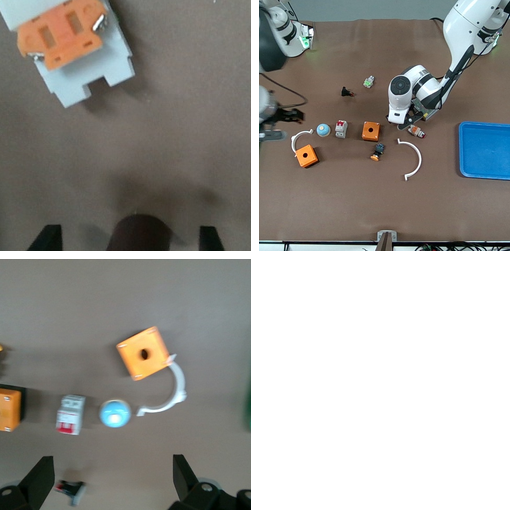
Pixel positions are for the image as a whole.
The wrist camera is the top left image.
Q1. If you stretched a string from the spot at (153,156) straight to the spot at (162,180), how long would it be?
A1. roughly 1.3 centimeters

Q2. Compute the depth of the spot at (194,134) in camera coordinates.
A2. roughly 15.3 centimeters

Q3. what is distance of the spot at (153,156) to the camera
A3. roughly 15.8 centimeters

